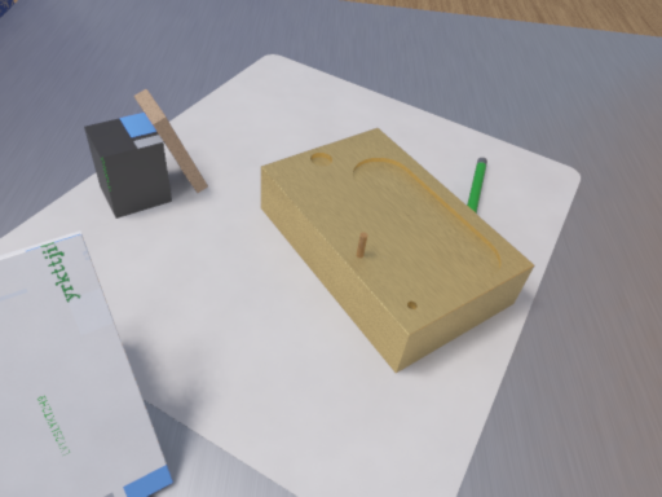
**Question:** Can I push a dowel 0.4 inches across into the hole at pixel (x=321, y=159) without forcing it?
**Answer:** Yes

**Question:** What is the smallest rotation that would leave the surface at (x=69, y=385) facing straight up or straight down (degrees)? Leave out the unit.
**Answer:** 61

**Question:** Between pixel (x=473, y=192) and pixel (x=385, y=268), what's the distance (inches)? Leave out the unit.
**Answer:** 6.5

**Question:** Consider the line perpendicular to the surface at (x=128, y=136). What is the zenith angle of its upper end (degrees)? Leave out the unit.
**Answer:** 0

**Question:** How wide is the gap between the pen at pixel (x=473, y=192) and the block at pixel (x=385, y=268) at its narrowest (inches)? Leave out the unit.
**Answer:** 1.0

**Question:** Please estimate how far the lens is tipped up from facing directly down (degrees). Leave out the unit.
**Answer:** 43

